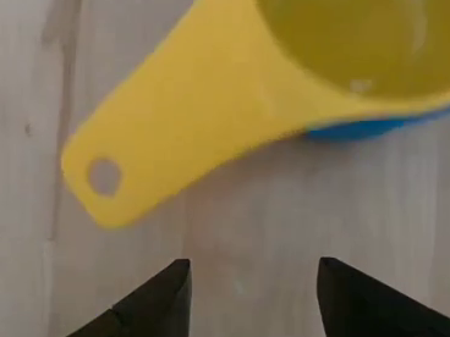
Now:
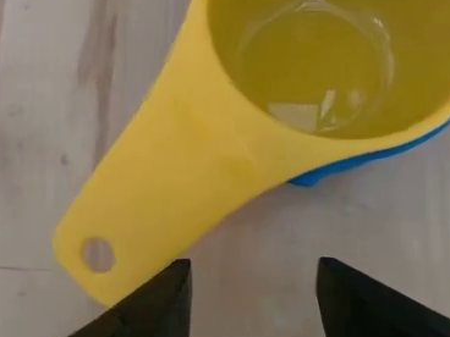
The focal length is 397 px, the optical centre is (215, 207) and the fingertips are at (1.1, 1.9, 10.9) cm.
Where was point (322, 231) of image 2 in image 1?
[287, 204]
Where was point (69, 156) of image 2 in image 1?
[32, 125]
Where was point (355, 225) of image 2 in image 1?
[319, 199]
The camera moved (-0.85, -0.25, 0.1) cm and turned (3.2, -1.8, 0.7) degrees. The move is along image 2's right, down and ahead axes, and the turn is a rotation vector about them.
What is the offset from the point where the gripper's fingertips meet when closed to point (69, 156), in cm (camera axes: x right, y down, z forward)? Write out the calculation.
In image 1: (32, 125)
Lens distortion: small
With the camera's turn undone = (32, 125) rotated by (-3.2, 1.8, -0.7) degrees = (48, 151)
Parallax in x = 48 - 69 = -21 px
Pixels from centre = 48 - 215 = -167 px
Depth = (focal length * move right - pixels from centre * move ahead) / parallax = (397 * (-0.85) - (-167) * 0.1) / (-21) = (-337.45 - (-16.7)) / (-21) = -320.75 / (-21) = 15.3 cm
Right of the camera = (x - centre x) * depth / focal length = (69 - 215) * 15.3 / 397 = -5.6 cm
Down from the camera = (y - centre y) * depth / focal length = (156 - 207) * 15.3 / 397 = -2.0 cm
From the fingertips = (right, down, depth) - fingertips = (-5.6, -2.0, 15.3) - (1.1, 1.9, 10.9) = (-6.7, -3.9, 4.4) cm
Between the fingers? no
